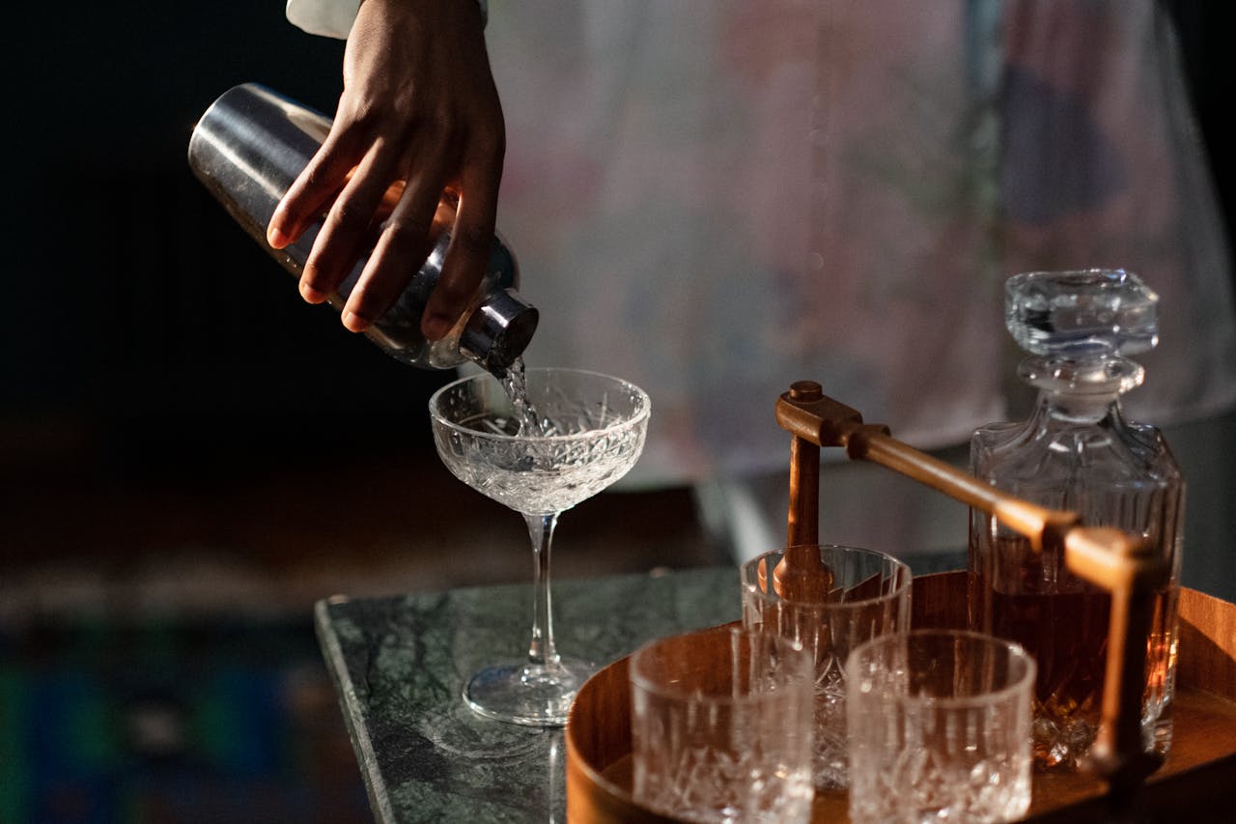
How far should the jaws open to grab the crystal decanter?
3.3 inches

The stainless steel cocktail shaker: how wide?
3.2 inches

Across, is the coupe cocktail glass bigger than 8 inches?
no

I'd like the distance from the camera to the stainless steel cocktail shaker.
46.0 inches

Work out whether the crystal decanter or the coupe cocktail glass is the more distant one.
the coupe cocktail glass

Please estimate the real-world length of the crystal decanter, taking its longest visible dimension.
7.8 inches

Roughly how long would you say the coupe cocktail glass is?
6.6 inches

